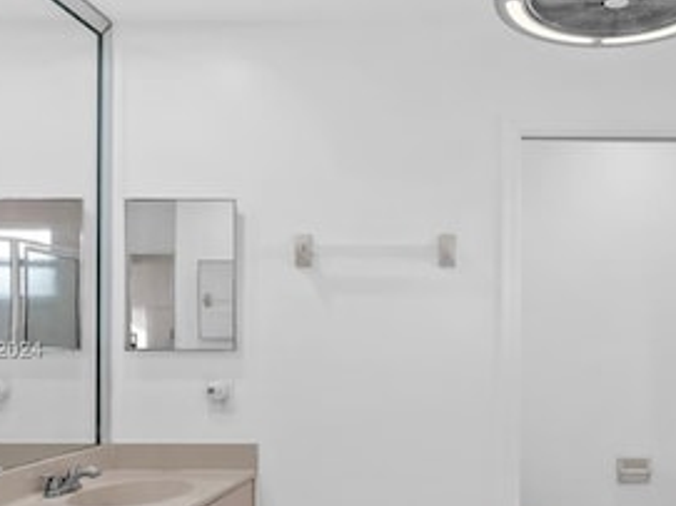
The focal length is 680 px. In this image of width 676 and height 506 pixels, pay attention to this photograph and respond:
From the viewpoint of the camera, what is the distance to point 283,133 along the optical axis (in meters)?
2.80

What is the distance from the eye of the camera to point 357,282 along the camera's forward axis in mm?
2659

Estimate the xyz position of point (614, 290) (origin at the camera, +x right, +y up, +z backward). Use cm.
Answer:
(147, -19, -344)

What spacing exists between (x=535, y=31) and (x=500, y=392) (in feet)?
4.33

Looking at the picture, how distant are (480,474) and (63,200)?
68.5 inches

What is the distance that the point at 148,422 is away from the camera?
2765mm

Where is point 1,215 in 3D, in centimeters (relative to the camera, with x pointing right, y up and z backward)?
(-96, 8, -245)

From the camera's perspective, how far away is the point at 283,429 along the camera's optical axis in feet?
8.72

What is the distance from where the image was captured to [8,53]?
2.55 metres

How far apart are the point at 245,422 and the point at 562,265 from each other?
6.02 feet

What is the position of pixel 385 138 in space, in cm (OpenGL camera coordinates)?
(20, 42, -271)

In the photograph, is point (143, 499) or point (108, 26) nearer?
point (143, 499)

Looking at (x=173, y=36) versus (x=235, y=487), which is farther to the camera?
(x=173, y=36)

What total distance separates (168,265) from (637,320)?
7.43ft

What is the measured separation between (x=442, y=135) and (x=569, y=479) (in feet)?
6.43

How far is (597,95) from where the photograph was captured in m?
2.54

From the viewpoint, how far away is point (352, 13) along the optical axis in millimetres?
2716

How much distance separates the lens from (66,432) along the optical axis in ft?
8.57

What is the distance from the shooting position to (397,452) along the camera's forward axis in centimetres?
255

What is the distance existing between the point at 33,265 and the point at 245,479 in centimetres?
97
